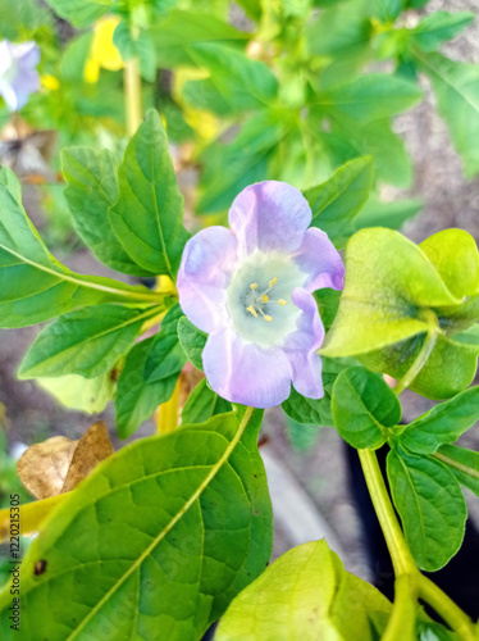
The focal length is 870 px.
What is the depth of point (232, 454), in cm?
13.9
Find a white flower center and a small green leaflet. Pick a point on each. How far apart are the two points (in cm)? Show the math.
White flower center: at (264, 298), depth: about 13.9 cm
Small green leaflet: at (150, 201), depth: about 13.9 cm
Difference across the image: about 2.4 cm
Depth difference = 13.9 - 13.9 = 0.0 cm
Total distance = sqrt(difference across the image^2 + depth difference^2) = sqrt(2.4^2 + 0.0^2) = 2.4 cm
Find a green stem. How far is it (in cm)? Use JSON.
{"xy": [386, 514], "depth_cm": 14.0}
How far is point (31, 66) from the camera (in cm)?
21.1
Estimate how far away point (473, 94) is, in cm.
20.5
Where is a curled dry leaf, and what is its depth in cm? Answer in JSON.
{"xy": [63, 462], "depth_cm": 14.9}
